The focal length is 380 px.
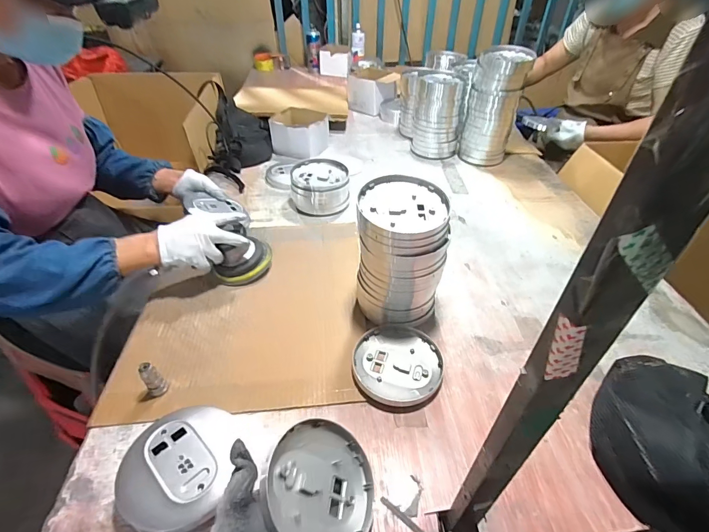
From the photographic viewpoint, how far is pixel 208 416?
1.576 ft

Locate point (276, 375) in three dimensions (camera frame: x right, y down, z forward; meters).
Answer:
(-0.115, 0.163, 0.568)

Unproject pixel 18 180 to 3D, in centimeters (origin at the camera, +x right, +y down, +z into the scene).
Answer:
(-50.4, -12.8, 60.5)

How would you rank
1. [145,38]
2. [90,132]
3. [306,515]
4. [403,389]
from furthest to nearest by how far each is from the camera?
[145,38] → [90,132] → [403,389] → [306,515]

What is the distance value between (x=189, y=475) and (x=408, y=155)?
0.947 m

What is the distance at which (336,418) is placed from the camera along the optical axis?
50.8 centimetres

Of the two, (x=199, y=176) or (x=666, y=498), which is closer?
(x=666, y=498)

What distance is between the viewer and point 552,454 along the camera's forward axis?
470mm

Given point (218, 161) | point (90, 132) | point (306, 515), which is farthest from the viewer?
point (218, 161)

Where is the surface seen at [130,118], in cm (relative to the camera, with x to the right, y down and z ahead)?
(-71.4, -47.2, 126.8)

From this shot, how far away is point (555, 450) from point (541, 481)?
49mm

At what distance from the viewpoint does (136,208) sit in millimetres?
998

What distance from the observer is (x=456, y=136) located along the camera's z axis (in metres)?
1.071

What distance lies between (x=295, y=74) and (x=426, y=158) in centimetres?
82.2

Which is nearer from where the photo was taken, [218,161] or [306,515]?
[306,515]

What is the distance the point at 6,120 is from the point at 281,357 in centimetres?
52.3

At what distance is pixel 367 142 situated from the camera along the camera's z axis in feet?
3.847

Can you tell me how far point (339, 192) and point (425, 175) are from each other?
0.287m

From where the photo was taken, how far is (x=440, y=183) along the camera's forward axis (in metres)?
0.999

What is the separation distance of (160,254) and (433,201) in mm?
442

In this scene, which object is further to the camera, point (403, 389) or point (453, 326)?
point (453, 326)

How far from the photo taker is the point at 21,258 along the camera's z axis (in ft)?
1.774

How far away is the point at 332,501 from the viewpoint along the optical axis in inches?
16.22
